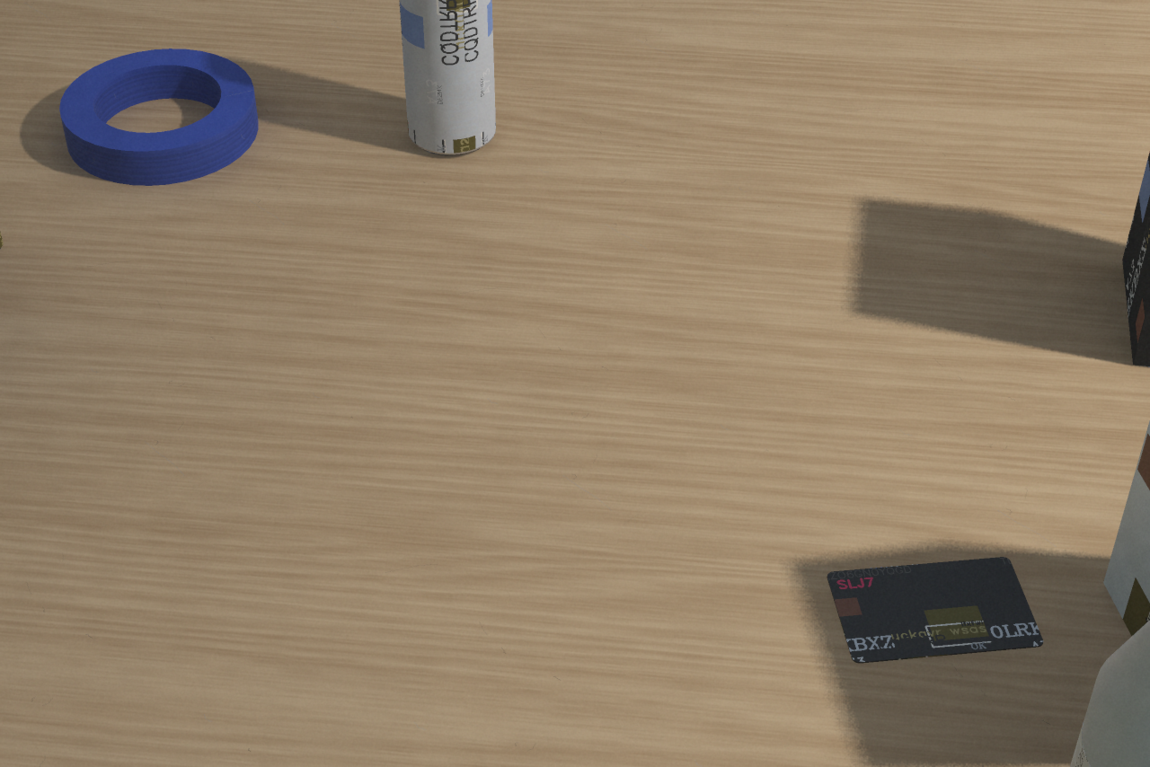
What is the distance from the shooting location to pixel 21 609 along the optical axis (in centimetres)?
80.7

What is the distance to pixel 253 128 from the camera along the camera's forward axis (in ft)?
3.576

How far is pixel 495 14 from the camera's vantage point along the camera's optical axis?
47.61 inches

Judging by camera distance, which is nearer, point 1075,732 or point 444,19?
point 1075,732

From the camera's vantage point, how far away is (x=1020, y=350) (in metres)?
0.946

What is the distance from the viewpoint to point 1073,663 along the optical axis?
0.786m

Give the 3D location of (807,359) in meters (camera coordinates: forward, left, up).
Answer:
(0.940, -0.121, 0.012)

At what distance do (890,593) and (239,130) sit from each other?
492 millimetres

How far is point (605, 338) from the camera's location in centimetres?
95.3

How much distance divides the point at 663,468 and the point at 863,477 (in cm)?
9.7

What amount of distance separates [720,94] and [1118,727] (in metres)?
0.630

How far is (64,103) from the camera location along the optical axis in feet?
3.542

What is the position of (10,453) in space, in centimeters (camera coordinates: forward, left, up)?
(88.4, 27.6, -3.4)

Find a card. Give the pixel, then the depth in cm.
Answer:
[933, 610], 80.7 cm

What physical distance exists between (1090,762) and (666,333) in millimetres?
404

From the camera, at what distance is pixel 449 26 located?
3.344 feet

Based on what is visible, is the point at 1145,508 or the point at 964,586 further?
the point at 964,586

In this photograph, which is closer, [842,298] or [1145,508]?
[1145,508]
